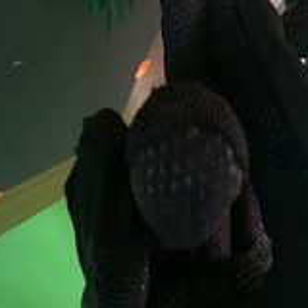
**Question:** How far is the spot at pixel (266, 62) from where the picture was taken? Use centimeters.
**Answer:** 6.1 cm.

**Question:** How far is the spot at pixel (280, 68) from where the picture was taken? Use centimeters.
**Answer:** 6.0 cm.

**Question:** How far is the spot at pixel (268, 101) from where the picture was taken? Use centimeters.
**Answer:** 6.0 cm.

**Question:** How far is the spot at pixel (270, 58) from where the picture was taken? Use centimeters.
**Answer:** 6.1 cm.

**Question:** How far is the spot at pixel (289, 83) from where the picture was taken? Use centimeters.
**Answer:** 5.8 cm.

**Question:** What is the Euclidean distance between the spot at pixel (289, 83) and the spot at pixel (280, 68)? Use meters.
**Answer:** approx 0.004 m

